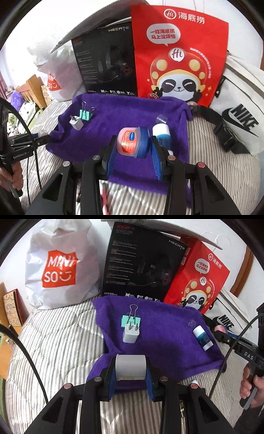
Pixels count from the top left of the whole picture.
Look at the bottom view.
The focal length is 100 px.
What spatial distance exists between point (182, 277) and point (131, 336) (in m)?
0.238

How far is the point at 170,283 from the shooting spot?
10.67 inches

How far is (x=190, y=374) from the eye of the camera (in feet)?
0.612

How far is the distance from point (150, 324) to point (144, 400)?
17.7 cm

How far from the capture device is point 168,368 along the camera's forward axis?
0.187 metres

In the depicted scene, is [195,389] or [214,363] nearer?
[195,389]

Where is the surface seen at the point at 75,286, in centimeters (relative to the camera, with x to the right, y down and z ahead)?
(-12.4, -10.7, 18.7)

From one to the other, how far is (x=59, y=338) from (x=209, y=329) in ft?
1.744

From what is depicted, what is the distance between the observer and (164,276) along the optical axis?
0.254m

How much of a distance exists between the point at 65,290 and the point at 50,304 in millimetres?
70

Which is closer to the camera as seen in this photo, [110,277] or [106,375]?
[106,375]

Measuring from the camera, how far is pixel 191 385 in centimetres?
6.3

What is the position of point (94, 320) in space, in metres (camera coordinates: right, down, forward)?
(-0.085, -0.030, 0.227)

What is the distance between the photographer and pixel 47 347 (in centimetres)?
15.3

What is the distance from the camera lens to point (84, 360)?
16.4cm

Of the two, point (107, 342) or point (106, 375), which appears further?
point (107, 342)

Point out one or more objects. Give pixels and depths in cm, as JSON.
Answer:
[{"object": "white paper roll", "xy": [130, 365], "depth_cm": 9.7}]

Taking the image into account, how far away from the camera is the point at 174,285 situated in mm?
270
